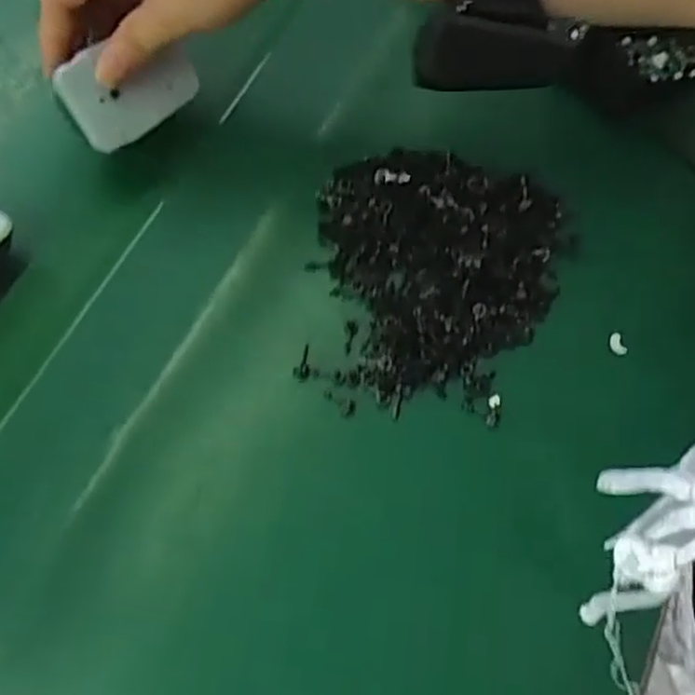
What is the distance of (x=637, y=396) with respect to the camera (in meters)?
0.34

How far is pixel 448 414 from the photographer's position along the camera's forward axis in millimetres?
333

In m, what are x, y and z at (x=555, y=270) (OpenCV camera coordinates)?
(0.109, -0.040, 0.364)

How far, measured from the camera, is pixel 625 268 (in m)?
0.36

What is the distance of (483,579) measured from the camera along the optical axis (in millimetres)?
313

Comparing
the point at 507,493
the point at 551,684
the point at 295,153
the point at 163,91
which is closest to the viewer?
the point at 551,684

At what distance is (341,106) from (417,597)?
0.897 ft

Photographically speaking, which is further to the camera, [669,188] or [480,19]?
[669,188]

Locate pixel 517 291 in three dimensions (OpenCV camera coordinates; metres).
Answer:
(0.085, -0.028, 0.347)

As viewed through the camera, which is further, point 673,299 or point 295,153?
point 295,153

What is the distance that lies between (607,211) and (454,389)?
134 millimetres

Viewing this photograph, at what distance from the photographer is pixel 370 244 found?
1.158ft

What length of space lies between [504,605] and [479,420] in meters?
0.08

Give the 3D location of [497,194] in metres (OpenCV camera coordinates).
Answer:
(0.080, -0.081, 0.369)

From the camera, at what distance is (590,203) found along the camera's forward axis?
0.38 m

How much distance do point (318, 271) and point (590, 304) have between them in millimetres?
141

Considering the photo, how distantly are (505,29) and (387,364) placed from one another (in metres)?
0.16

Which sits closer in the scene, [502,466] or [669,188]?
[502,466]

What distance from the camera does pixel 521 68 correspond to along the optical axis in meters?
0.32

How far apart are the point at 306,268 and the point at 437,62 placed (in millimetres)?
115

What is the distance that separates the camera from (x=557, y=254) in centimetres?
36.6

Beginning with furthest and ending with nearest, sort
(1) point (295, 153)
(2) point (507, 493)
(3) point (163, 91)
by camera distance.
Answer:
(1) point (295, 153) → (3) point (163, 91) → (2) point (507, 493)

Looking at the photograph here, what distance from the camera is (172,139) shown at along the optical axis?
0.40m
